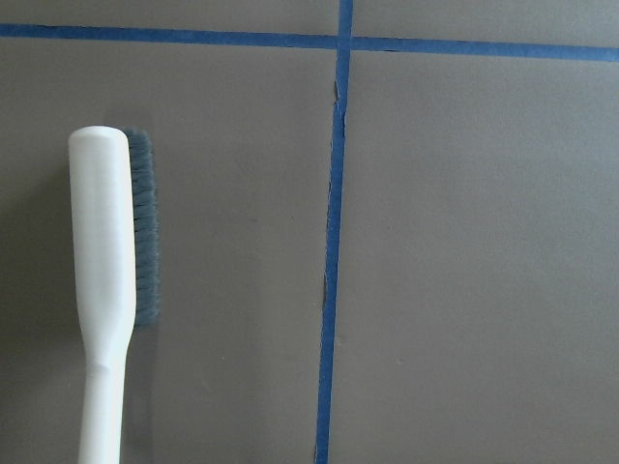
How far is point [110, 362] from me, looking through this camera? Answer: 291 mm, roughly.
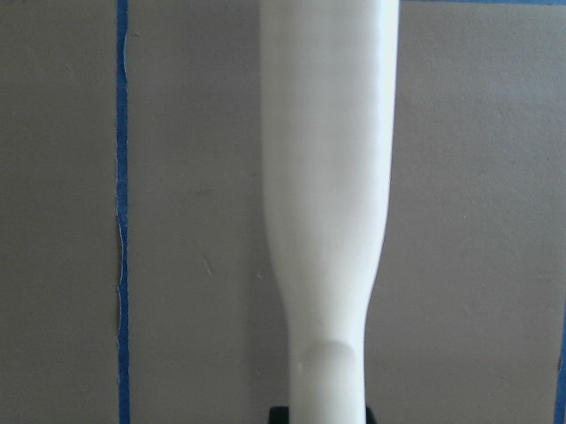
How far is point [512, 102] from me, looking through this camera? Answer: 353 mm, roughly.
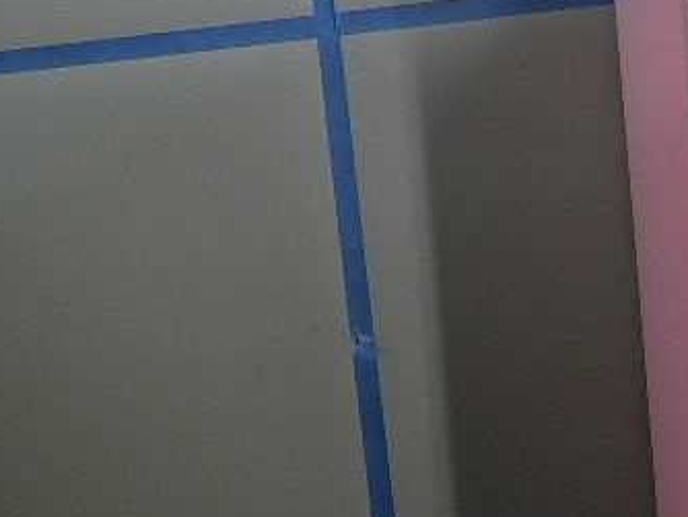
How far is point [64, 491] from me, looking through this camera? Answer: 407 mm, roughly.
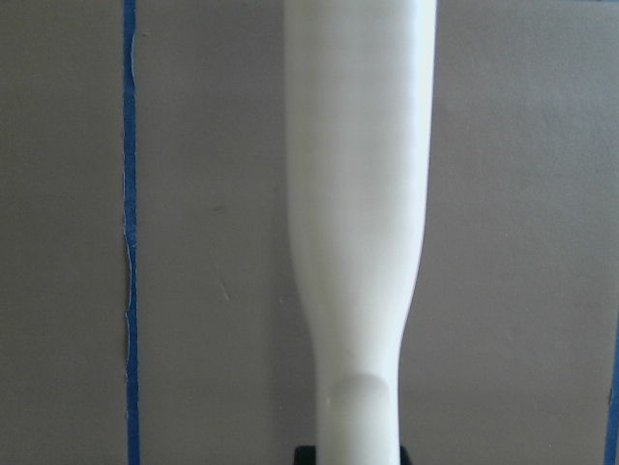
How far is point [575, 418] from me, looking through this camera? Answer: 377 mm, roughly.
